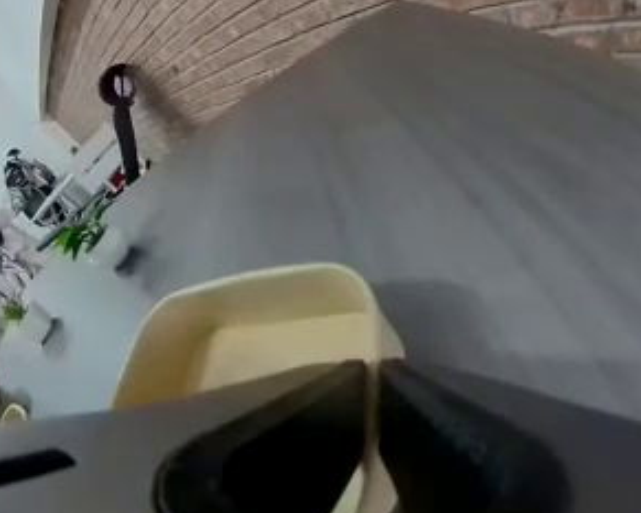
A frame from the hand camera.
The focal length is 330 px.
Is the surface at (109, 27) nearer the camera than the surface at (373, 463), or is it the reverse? the surface at (373, 463)
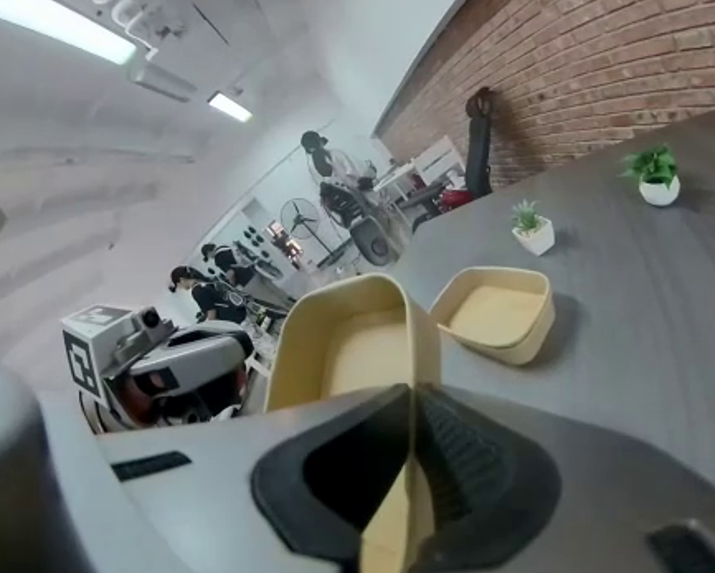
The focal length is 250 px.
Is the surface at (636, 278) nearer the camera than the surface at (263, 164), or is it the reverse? the surface at (636, 278)
